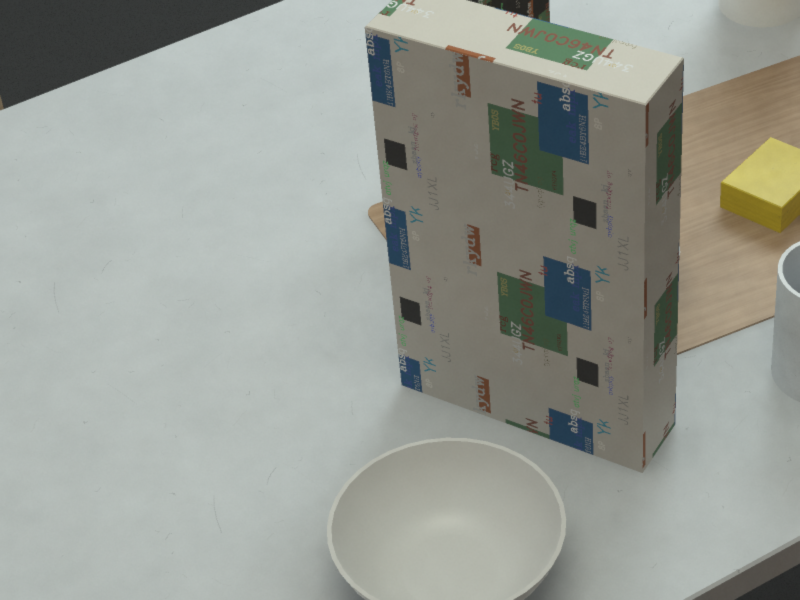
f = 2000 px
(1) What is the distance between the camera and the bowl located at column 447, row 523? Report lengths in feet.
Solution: 4.4 feet.
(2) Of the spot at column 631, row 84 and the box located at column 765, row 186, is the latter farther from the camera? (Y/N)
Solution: Y.
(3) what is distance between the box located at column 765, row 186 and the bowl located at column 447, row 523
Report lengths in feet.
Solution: 1.3 feet.
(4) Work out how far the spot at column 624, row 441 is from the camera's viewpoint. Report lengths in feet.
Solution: 4.4 feet.
